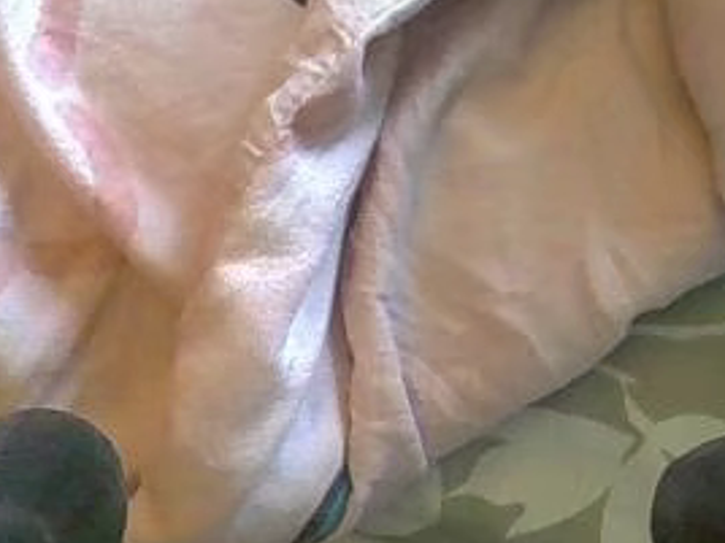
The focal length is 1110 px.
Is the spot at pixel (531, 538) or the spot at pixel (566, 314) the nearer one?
the spot at pixel (566, 314)

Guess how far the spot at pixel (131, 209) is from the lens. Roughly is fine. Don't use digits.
twenty-four centimetres

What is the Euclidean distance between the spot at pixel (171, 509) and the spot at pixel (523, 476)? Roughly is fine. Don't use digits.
nine centimetres

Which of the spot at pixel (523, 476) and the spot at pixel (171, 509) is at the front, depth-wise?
the spot at pixel (171, 509)

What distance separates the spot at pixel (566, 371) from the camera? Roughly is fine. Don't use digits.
twenty-four centimetres

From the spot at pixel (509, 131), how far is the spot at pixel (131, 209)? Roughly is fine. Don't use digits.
eight centimetres

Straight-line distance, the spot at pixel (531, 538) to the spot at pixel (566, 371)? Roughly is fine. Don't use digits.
six centimetres

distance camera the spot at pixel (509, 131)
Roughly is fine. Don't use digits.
twenty-three centimetres

